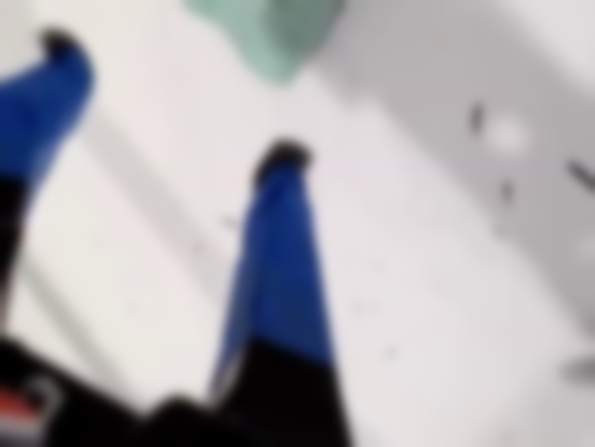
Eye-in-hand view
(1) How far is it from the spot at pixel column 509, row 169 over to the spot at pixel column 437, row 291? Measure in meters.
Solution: 0.062 metres
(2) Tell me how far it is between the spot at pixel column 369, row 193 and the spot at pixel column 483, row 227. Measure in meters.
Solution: 0.045 metres
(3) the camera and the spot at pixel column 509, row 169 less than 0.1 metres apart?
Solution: No
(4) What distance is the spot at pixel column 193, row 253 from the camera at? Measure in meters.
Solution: 0.327 metres
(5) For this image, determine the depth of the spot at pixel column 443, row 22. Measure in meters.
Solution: 0.212 metres
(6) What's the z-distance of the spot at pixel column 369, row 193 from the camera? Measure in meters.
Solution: 0.255 metres
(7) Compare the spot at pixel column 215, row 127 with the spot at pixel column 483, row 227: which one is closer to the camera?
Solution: The spot at pixel column 483, row 227
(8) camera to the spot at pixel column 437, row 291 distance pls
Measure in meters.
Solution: 0.261 metres
